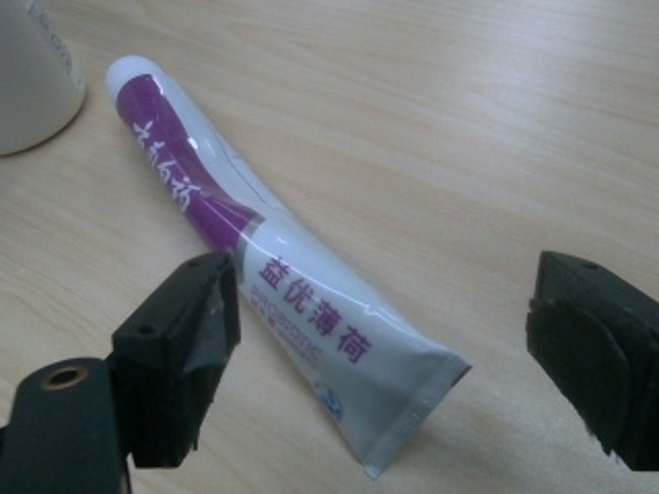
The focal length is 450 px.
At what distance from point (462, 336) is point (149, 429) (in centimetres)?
10.1

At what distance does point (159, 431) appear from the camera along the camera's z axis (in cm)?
7.0

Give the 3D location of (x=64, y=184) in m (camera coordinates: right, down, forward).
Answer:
(-0.118, -0.028, 0.203)

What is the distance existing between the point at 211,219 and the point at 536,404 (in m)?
0.113

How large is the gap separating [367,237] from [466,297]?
0.042 metres

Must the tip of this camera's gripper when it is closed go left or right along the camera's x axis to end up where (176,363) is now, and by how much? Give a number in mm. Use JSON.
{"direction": "left", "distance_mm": 35}

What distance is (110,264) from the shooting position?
0.174 m

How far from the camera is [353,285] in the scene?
0.121 meters

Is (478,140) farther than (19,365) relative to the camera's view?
Yes

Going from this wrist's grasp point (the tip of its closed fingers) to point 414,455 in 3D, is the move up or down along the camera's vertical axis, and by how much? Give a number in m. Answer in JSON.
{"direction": "down", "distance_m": 0.052}

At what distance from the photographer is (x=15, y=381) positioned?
151mm

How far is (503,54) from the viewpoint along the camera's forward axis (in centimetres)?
21.7

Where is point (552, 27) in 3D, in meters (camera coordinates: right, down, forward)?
(0.115, -0.113, 0.225)

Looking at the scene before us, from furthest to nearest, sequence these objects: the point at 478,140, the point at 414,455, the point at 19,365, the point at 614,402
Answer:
the point at 478,140 → the point at 19,365 → the point at 414,455 → the point at 614,402

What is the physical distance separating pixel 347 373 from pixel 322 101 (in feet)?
0.462

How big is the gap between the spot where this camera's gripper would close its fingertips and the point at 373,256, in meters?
0.050

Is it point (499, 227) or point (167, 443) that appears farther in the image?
point (499, 227)

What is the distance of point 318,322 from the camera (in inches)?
4.64

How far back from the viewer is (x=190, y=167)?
158mm

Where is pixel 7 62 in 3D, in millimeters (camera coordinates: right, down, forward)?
(-135, -77, 190)

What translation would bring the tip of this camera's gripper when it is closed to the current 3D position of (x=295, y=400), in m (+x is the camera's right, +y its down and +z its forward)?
(-0.023, 0.040, 0.025)

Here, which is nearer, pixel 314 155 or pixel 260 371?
pixel 260 371

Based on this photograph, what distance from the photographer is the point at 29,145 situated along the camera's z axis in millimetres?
215

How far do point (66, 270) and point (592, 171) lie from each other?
0.683 feet

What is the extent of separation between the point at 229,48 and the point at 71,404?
22.9cm

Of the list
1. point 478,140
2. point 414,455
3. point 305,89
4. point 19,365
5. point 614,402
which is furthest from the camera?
point 305,89

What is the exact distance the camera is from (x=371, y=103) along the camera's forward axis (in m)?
0.208
